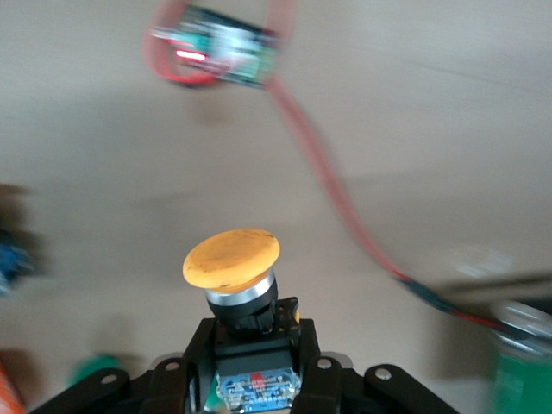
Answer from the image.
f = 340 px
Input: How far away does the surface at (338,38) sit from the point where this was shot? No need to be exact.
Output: 21 cm.
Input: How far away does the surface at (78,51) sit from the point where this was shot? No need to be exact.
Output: 21 cm.
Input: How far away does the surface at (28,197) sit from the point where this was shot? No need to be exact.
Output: 25 cm.
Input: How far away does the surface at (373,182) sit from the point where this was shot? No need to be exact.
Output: 25 cm.
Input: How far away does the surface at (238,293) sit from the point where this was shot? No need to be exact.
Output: 13 cm.
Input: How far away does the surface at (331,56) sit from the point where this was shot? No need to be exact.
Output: 22 cm.
